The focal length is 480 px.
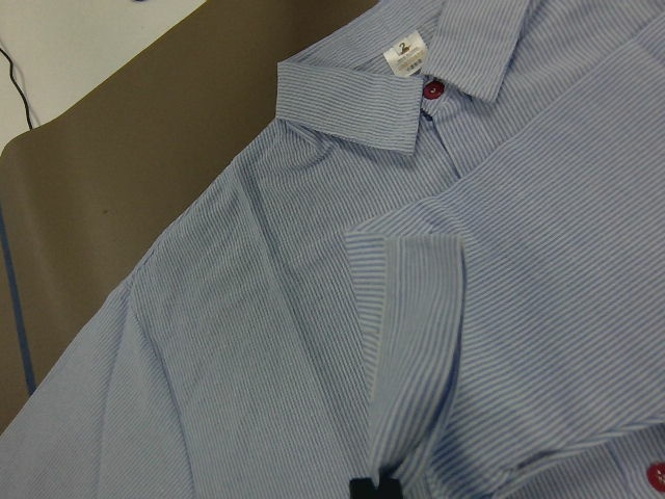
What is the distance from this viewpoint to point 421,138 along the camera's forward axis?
0.984 feet

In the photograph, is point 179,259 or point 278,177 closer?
point 278,177

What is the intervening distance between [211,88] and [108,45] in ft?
1.010

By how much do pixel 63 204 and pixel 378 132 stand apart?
29.2cm

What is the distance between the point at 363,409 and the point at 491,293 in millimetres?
102

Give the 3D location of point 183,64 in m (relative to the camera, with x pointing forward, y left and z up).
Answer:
(0.391, 0.122, 0.149)

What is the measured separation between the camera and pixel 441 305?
0.582ft

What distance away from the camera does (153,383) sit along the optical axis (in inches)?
13.86

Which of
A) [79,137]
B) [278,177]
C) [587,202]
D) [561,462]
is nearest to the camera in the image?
[561,462]

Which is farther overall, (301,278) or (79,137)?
(79,137)

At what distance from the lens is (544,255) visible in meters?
0.260

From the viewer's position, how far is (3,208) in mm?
453

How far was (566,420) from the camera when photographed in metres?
0.235

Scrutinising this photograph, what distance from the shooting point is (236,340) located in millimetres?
331

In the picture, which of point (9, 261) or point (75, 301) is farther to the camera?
point (9, 261)

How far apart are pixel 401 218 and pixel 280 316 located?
0.104 m

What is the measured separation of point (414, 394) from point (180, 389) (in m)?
0.230

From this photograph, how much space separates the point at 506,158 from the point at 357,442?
0.614ft

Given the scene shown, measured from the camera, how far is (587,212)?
25.6 cm

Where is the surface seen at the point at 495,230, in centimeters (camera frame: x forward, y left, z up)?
(27.2, -9.1, 1.0)

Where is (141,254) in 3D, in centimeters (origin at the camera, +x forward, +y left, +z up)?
(37.8, 15.1, -0.5)

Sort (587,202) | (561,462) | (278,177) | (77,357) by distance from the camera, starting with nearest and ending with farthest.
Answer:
(561,462) → (587,202) → (278,177) → (77,357)

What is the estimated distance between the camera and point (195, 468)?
0.328m
